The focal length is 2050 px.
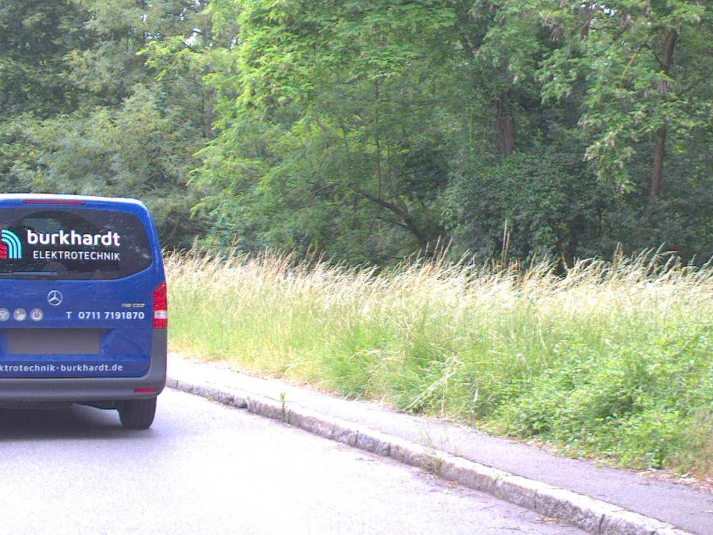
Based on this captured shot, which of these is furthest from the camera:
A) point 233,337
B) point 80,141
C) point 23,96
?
point 23,96

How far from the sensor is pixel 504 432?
51.6 feet

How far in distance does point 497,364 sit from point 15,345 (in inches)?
162

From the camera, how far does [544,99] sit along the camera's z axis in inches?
1333

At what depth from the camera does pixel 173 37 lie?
4460 cm

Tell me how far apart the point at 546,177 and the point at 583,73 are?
3.56 m

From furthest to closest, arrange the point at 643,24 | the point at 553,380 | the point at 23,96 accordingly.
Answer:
the point at 23,96 > the point at 643,24 > the point at 553,380

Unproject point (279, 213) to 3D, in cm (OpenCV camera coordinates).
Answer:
(-143, -99, 3794)

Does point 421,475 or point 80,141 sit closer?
point 421,475

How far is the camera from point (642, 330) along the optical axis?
14.5m

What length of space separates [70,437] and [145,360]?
48.4 inches

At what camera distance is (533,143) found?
31924 millimetres

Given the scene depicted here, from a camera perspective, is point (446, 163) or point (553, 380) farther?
point (446, 163)

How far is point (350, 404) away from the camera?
18767mm

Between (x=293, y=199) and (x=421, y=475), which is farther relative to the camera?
(x=293, y=199)

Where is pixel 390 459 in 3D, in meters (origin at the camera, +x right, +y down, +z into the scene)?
(0.24, 1.37, 14.80)

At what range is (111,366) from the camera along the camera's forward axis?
15111 millimetres

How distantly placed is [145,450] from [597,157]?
55.5 feet

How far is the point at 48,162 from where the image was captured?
45511 millimetres

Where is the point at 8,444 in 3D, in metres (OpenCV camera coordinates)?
(-2.66, 1.34, 15.70)

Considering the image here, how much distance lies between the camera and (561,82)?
92.2ft

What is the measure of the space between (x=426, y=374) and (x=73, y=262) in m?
4.08

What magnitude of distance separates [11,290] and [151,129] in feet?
91.0
